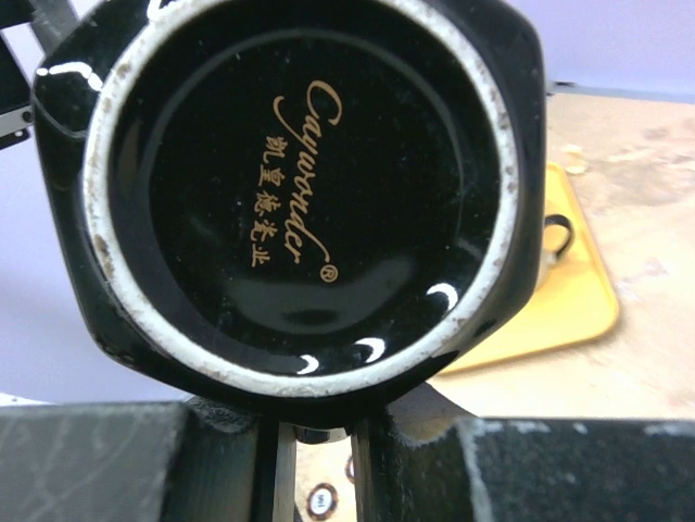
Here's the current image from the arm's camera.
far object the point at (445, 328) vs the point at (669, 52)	the point at (669, 52)
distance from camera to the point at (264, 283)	7 cm
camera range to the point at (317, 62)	7 cm
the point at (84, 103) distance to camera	6 cm
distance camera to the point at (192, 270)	7 cm
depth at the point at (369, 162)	7 cm
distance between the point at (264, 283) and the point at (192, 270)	1 cm
